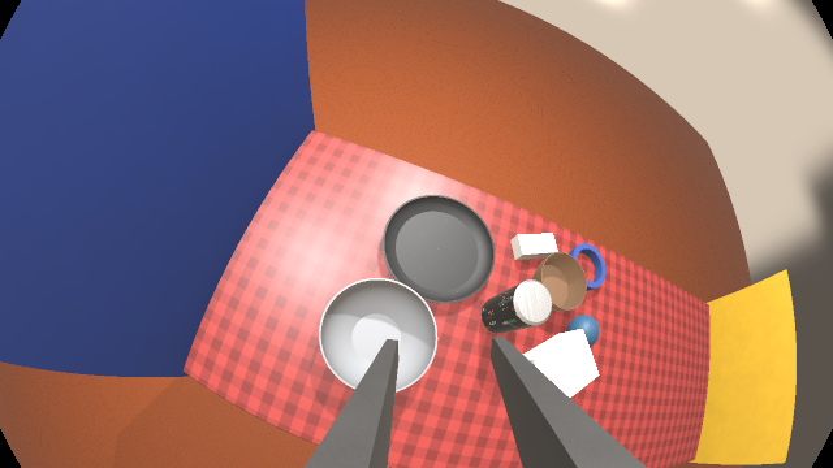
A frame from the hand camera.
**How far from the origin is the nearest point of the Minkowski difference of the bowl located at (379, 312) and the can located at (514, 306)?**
about 4 inches

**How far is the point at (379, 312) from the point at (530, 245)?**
about 12 inches

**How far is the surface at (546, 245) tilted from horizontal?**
about 1 degree

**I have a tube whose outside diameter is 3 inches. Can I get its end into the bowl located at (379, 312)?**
yes

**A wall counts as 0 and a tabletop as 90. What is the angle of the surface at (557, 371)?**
about 90 degrees

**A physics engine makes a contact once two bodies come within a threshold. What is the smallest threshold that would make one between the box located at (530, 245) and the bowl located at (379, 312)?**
about 8 inches

